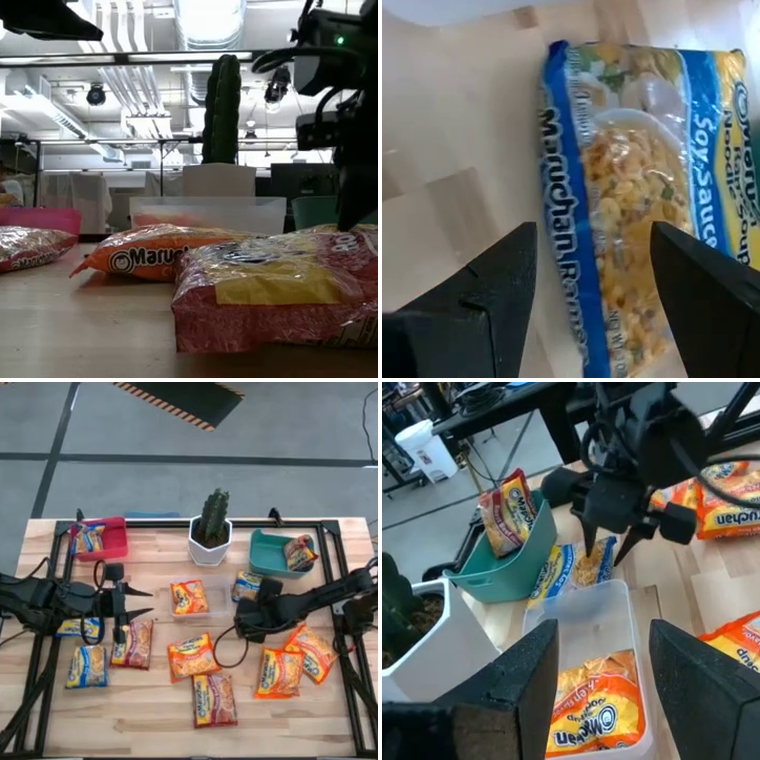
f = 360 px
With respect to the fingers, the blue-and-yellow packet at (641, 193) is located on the right.
